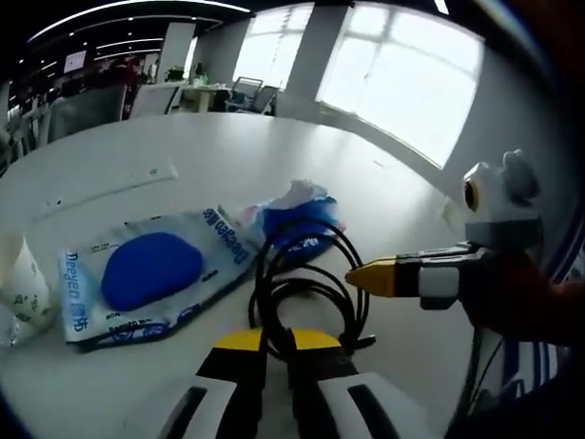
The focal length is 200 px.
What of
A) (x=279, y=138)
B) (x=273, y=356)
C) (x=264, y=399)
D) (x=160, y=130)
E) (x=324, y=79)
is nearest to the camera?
(x=264, y=399)

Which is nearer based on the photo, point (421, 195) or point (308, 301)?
point (308, 301)

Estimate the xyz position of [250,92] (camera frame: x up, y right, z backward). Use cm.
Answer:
(196.9, -62.4, -263.8)

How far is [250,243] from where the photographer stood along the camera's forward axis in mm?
220

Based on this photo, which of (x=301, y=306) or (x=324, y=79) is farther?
(x=324, y=79)

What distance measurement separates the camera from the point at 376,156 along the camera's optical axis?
3.296 ft

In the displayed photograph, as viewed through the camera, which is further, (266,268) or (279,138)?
(279,138)

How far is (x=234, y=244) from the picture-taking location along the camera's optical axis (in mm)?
216

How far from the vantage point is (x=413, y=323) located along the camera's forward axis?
214 millimetres

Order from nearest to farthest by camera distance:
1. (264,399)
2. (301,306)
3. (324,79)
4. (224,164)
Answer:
(264,399) → (301,306) → (224,164) → (324,79)

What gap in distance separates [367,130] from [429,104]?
0.816 metres

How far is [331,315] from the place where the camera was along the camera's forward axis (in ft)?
0.645

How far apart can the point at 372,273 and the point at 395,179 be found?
29.18 inches

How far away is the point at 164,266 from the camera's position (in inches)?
6.64

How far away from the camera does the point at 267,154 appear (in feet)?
1.648

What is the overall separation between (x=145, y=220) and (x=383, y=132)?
227.9cm

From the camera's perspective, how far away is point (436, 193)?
36.30 inches

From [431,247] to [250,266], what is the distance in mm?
426

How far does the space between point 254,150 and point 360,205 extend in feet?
0.972

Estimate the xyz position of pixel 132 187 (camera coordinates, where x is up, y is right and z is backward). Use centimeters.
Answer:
(6.0, -26.9, -26.1)

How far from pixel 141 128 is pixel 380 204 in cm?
77.7

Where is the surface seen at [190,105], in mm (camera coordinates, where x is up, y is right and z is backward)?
(2468, -2119, -3398)

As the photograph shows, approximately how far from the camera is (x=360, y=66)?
186.4 centimetres
